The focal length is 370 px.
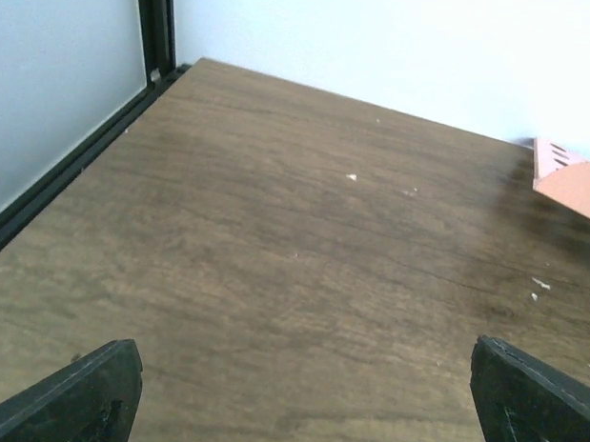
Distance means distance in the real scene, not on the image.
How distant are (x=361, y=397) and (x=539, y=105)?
0.417 meters

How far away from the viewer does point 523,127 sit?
1.503 ft

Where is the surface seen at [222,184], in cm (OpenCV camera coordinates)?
(-6.1, -3.1, 32.0)

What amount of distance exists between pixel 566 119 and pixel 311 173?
0.335 metres

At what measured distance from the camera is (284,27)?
44.1 centimetres

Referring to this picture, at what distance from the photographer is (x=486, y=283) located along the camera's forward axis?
0.955ft

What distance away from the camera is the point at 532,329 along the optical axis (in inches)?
10.49

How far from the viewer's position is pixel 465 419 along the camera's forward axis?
0.694ft

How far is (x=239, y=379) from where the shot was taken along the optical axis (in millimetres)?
207

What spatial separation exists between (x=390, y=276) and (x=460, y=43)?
29.8 cm

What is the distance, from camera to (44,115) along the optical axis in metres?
0.341

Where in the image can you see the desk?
[461, 223]

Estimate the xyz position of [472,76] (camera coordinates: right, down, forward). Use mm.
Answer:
(208, -170, 433)

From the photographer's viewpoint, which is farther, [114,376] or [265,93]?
[265,93]

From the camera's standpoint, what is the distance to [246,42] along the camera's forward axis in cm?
46.3

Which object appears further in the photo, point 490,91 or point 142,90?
point 142,90

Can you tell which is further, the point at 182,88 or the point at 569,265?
the point at 182,88

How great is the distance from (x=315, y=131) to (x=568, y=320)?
0.286m
